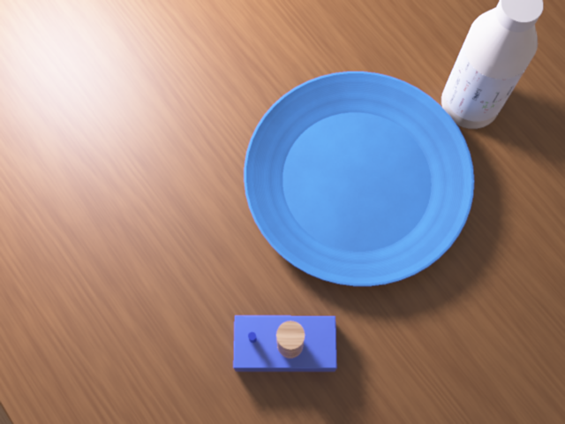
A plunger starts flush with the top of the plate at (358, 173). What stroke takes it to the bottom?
1.5 centimetres
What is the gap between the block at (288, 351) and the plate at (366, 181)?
2.7 centimetres
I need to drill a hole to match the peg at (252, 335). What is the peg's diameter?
0.6 centimetres
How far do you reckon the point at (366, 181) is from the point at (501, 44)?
16.2 centimetres
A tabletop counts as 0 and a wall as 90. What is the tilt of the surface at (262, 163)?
26°
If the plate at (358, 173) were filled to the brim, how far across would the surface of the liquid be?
19.1 centimetres
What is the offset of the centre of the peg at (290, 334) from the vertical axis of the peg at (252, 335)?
3.0 centimetres
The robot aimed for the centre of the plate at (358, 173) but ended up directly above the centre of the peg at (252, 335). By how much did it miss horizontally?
16.5 centimetres
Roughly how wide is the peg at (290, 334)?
2.0 centimetres
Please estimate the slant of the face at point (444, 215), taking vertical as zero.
65°
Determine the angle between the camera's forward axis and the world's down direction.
18°
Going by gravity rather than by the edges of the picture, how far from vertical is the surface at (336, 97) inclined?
65°
